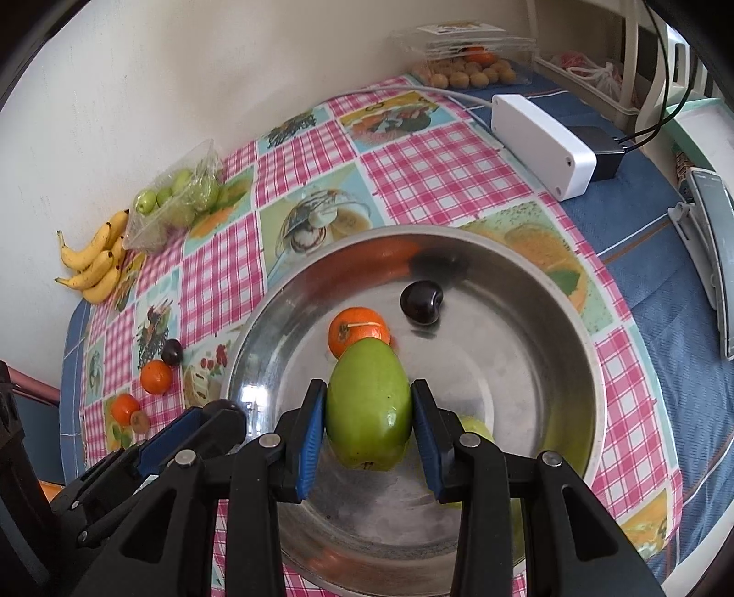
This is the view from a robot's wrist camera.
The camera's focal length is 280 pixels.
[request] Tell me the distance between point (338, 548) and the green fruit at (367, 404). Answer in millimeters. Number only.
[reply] 121
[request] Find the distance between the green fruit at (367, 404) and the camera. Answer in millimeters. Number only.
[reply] 97
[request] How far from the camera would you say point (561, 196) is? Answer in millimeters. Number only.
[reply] 168
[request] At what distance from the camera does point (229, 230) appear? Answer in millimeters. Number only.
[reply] 276
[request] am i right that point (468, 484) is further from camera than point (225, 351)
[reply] No.
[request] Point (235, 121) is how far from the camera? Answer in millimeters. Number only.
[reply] 322
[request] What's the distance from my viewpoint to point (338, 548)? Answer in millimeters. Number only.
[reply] 131
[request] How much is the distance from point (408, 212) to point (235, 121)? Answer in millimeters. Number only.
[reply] 337
